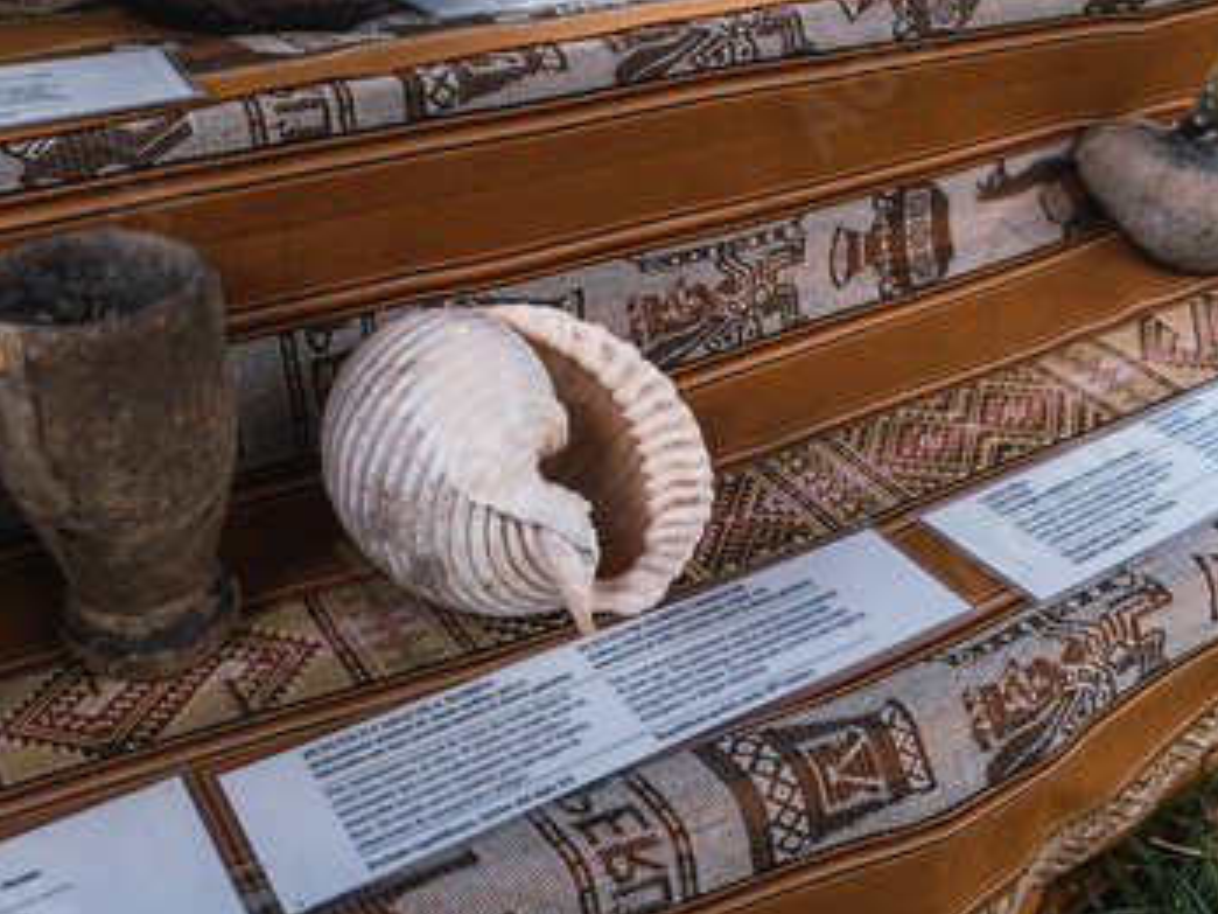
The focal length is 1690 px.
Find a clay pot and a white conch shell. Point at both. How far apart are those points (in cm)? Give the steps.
Clay pot: pixel (113, 432), depth ≈ 55.6 cm
White conch shell: pixel (516, 464), depth ≈ 59.5 cm
Offset in the image plane ≈ 13.3 cm
Depth offset = 59.5 − 55.6 = 3.9 cm
Total distance = √(offset in the image plane² + depth offset²) = √(13.3² + 3.9²) = 13.9 cm
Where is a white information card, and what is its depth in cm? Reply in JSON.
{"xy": [572, 716], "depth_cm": 64.7}
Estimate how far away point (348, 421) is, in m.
0.628
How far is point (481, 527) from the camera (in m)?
0.602
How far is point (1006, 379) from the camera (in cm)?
85.2
